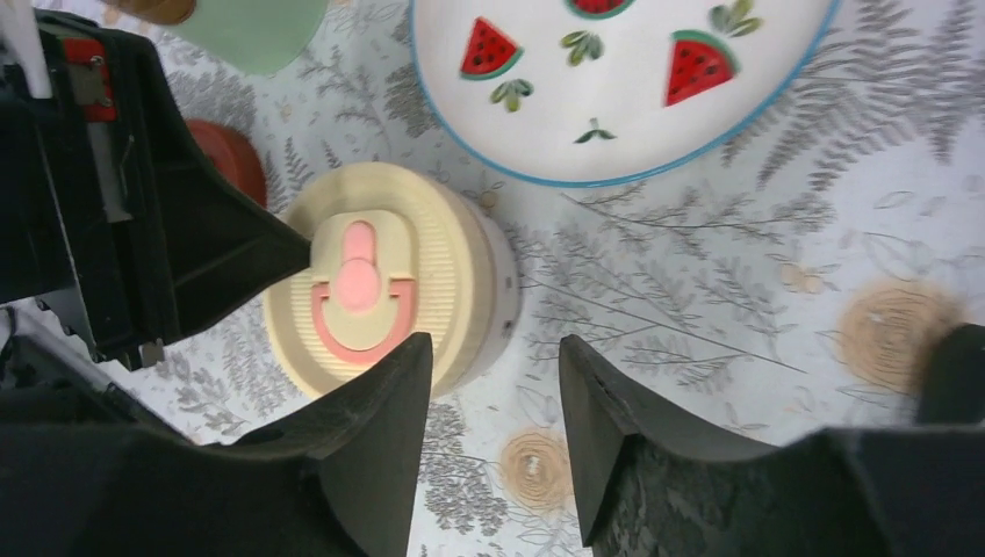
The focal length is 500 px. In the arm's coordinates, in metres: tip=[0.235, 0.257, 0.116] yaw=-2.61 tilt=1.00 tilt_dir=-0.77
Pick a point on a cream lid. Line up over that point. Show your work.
Cream lid: at (398, 277)
Spot straight below the gripper: (582, 334)
Error right in the image ≈ -0.065 m
Error up in the image ≈ 0.026 m
Image right, in the arm's axes = (cos(yaw), sin(yaw)) = (cos(-2.61), sin(-2.61)) = (-0.862, -0.507)
Image up, in the arm's axes = (-sin(yaw), cos(yaw)) = (0.507, -0.862)
Move = error right · image right + error up · image up = -0.065 · (-0.862, -0.507) + 0.026 · (0.507, -0.862) = (0.069, 0.011) m
Target = tip + move = (0.235, 0.257) + (0.069, 0.011) = (0.304, 0.268) m
Length of the move = √(0.069² + 0.011²) = 0.070 m
Already lined up (within 0.02 m)? 0.070 ≥ 0.02, so no
